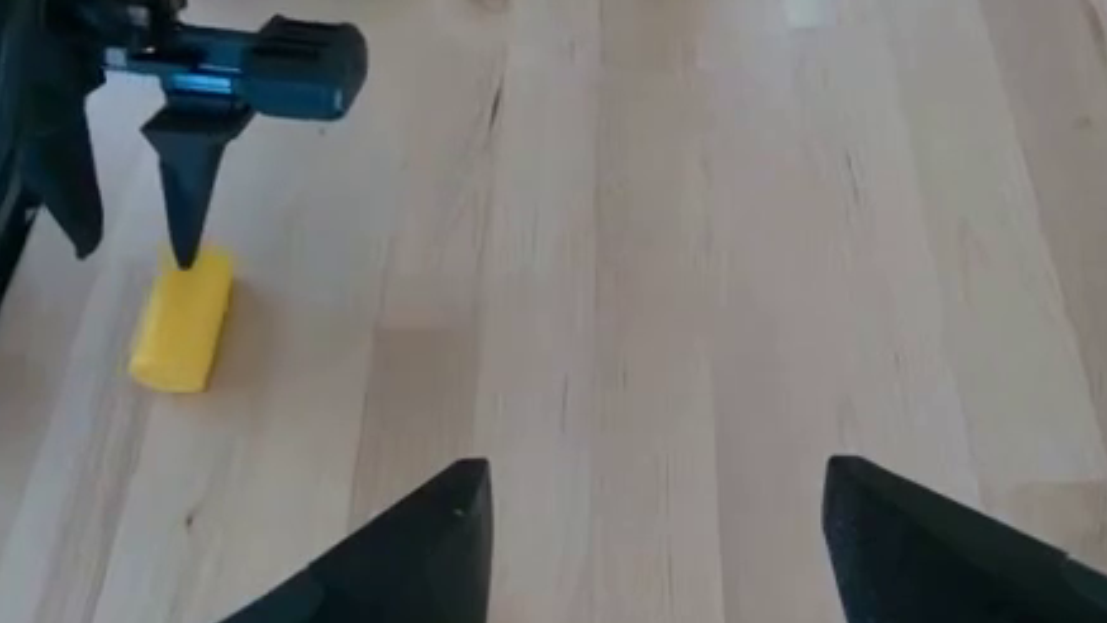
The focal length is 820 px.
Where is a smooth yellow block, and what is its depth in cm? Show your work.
Pixel: (178, 327)
Opposite edges: (164, 392), (198, 254)
Apparent size = √((198 − 164)² + (392 − 254)²) = 142 px
Physical size ≈ 6.1 cm
Depth = focal length × physical size ÷ apparent size = 820 × 6.1 ÷ 142 = 35.2 cm
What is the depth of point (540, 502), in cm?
31.0
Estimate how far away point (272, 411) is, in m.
0.341
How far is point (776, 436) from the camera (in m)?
0.312
